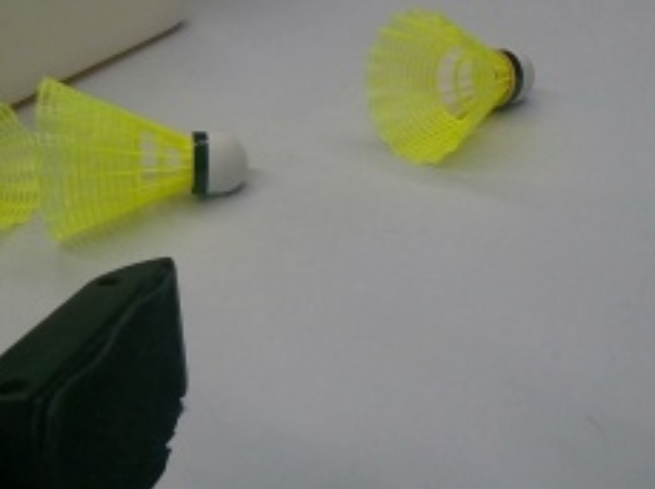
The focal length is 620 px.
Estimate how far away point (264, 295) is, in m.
0.219
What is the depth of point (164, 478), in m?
0.165
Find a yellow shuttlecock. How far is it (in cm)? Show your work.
Location: (441, 81)
Edges: (406, 155), (468, 35)
Size in pixels = √((468 - 406)² + (155 - 35)²) = 135 px
True size ≈ 5.9 cm
Depth = focal length · true size / size in pixels = 620 · 5.9 / 135 = 27.1 cm
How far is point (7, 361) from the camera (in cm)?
6.5
